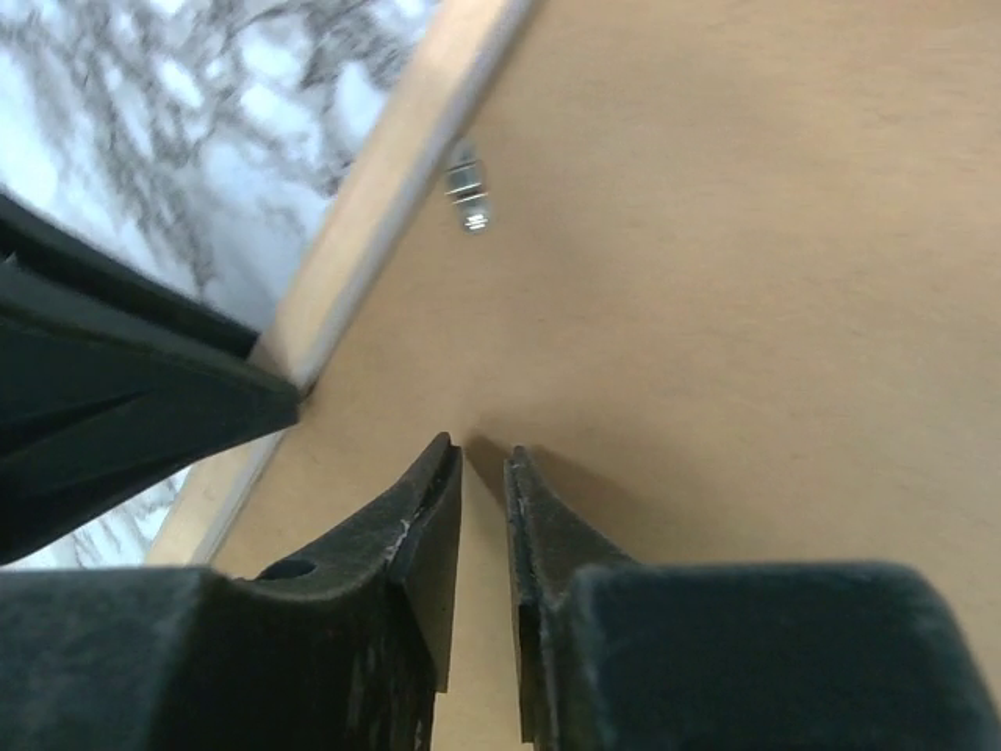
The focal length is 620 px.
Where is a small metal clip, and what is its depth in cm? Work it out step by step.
Location: (463, 176)
Edges: (455, 144), (475, 232)
Span in the image = √((475 - 455)² + (232 - 144)²) = 90 px
Real span ≈ 2.2 cm
Depth = focal length × real span / span in the image = 620 × 2.2 / 90 = 15.2 cm
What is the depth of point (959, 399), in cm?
11.6
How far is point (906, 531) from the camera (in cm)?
12.3
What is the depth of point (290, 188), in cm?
17.9
